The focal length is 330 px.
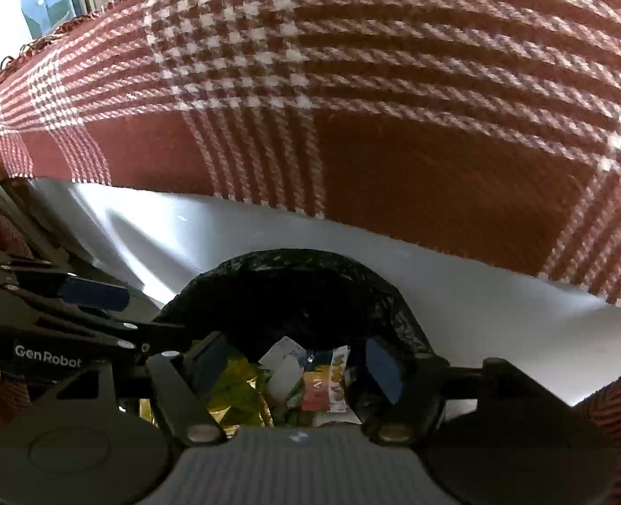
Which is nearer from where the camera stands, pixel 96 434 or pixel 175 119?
pixel 96 434

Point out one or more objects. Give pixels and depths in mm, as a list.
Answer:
- black liner (304, 265): 287 mm

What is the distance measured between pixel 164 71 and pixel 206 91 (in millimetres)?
29

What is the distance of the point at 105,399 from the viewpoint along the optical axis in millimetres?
58

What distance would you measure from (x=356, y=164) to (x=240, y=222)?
186 millimetres

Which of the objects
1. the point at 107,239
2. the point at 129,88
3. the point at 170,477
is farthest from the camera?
the point at 107,239

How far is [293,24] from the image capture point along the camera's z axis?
98mm

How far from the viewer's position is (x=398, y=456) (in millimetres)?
49

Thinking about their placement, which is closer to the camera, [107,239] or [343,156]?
[343,156]

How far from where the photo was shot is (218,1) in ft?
0.33

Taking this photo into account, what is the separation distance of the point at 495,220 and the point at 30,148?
43.8cm

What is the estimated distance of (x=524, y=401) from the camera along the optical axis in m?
0.06

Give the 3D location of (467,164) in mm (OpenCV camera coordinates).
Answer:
(58, -33, 110)

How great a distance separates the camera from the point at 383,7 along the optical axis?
8.1 cm

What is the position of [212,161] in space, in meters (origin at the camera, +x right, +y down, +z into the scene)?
(-0.057, -0.054, 0.183)

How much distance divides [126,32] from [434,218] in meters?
0.19

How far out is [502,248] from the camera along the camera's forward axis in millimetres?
130

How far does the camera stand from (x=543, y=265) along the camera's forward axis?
123mm
